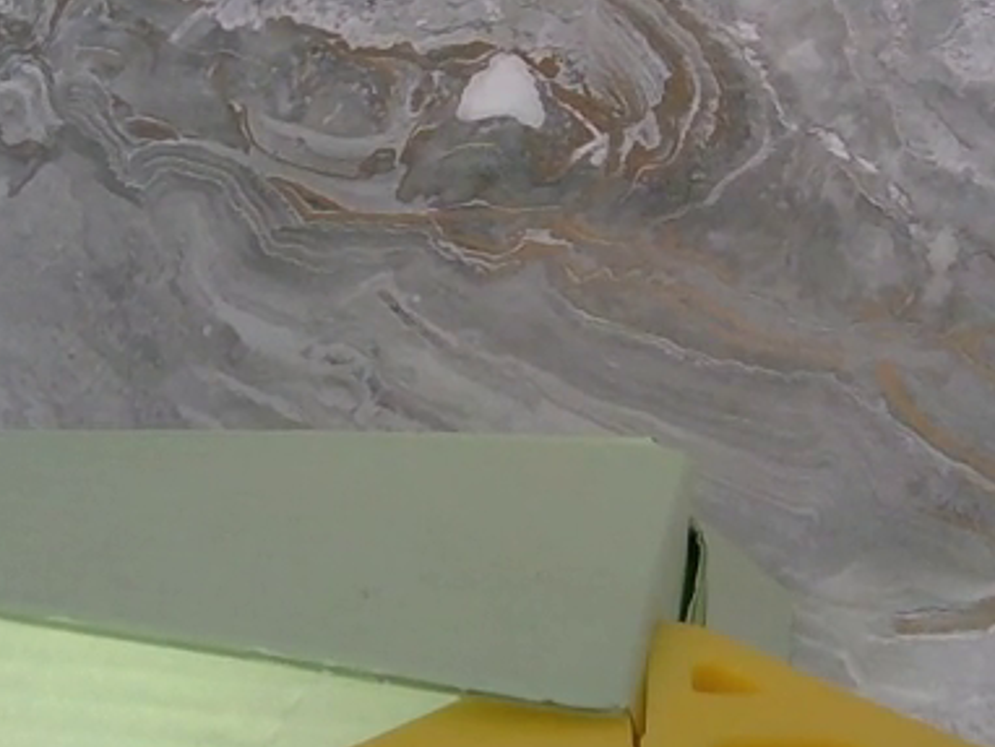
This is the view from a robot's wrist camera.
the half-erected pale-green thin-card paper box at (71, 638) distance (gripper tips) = 5.3 centimeters
